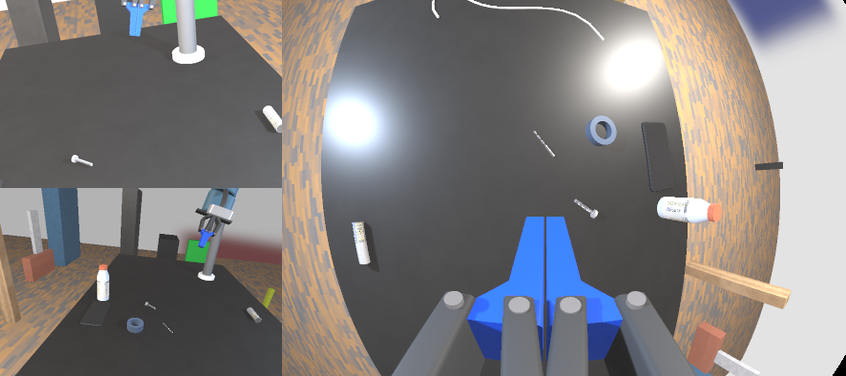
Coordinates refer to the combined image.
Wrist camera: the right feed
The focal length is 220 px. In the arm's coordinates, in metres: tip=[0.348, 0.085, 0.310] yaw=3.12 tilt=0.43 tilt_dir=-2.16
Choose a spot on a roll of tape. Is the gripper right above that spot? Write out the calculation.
Roll of tape: at (607, 128)
Where the gripper would land: (505, 199)
Offset right in the picture ≈ 0.175 m
Offset up in the picture ≈ 0.123 m
Picture right, in the arm's axes = (cos(yaw), sin(yaw)) = (cos(3.12), sin(3.12)) = (-1.000, 0.022)
Picture up, in the arm's axes = (-sin(yaw), cos(yaw)) = (-0.022, -1.000)
Move = offset right · picture right + offset up · picture up = 0.175 · (-1.000, 0.022) + 0.123 · (-0.022, -1.000) = (-0.178, -0.119) m
Goal = tip + move = (0.348, 0.085) + (-0.178, -0.119) = (0.170, -0.034) m
Length of the move = √((-0.178)² + (-0.119)²) = 0.214 m
Lined up (within 0.02 m)? 0.214 ≥ 0.02, so no
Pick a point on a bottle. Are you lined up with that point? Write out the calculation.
Bottle: at (689, 210)
Where the gripper would land: (505, 199)
Offset right in the picture ≈ 0.299 m
Offset up in the picture ≈ -0.023 m
Picture right, in the arm's axes = (cos(yaw), sin(yaw)) = (cos(3.12), sin(3.12)) = (-1.000, 0.022)
Picture up, in the arm's axes = (-sin(yaw), cos(yaw)) = (-0.022, -1.000)
Move = offset right · picture right + offset up · picture up = 0.299 · (-1.000, 0.022) + (-0.023) · (-0.022, -1.000) = (-0.298, 0.030) m
Goal = tip + move = (0.348, 0.085) + (-0.298, 0.030) = (0.050, 0.115) m
Length of the move = √((-0.298)² + 0.030²) = 0.300 m
Lined up (within 0.02 m)? 0.300 ≥ 0.02, so no
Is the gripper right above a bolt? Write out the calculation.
Bolt: at (587, 209)
Where the gripper would land: (505, 199)
Offset right in the picture ≈ 0.133 m
Offset up in the picture ≈ -0.017 m
Picture right, in the arm's axes = (cos(yaw), sin(yaw)) = (cos(3.12), sin(3.12)) = (-1.000, 0.022)
Picture up, in the arm's axes = (-sin(yaw), cos(yaw)) = (-0.022, -1.000)
Move = offset right · picture right + offset up · picture up = 0.133 · (-1.000, 0.022) + (-0.017) · (-0.022, -1.000) = (-0.133, 0.020) m
Goal = tip + move = (0.348, 0.085) + (-0.133, 0.020) = (0.215, 0.105) m
Length of the move = √((-0.133)² + 0.020²) = 0.134 m
Lined up (within 0.02 m)? 0.134 ≥ 0.02, so no
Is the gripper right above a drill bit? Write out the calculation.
Drill bit: at (545, 144)
Where the gripper would land: (505, 199)
Offset right in the picture ≈ 0.061 m
Offset up in the picture ≈ 0.087 m
Picture right, in the arm's axes = (cos(yaw), sin(yaw)) = (cos(3.12), sin(3.12)) = (-1.000, 0.022)
Picture up, in the arm's axes = (-sin(yaw), cos(yaw)) = (-0.022, -1.000)
Move = offset right · picture right + offset up · picture up = 0.061 · (-1.000, 0.022) + 0.087 · (-0.022, -1.000) = (-0.063, -0.086) m
Goal = tip + move = (0.348, 0.085) + (-0.063, -0.086) = (0.285, -0.001) m
Length of the move = √((-0.063)² + (-0.086)²) = 0.107 m
Lined up (within 0.02 m)? 0.107 ≥ 0.02, so no
